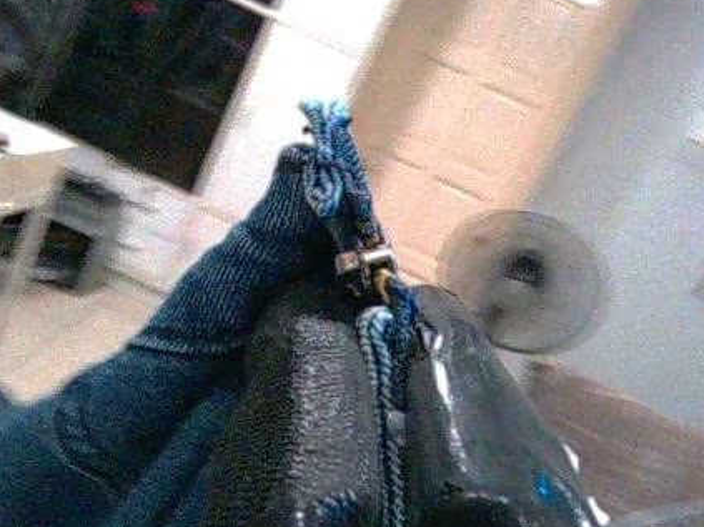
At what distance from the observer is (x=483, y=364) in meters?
0.073

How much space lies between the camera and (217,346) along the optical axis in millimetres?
94

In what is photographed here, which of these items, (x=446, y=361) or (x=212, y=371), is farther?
(x=212, y=371)

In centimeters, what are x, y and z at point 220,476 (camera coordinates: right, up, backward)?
(-1.3, -2.1, -6.5)

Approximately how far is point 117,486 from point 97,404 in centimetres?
1.2

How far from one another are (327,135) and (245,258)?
0.021 metres

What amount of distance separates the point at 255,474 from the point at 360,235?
34 mm

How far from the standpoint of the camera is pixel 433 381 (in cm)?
6.9

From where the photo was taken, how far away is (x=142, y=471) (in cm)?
9.5

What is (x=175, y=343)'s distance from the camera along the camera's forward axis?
0.096m

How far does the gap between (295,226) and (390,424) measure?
0.033 metres

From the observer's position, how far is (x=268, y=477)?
0.061m

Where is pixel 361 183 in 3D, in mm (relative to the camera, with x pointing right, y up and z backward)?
(1, 10, -87)

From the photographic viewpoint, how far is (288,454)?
6.1cm

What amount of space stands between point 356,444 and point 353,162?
3.9cm

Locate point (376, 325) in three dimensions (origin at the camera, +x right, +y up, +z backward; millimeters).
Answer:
(3, -7, -76)

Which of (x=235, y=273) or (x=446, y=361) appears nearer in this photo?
(x=446, y=361)

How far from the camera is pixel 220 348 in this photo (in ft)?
0.310

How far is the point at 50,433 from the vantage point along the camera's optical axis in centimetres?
10.3
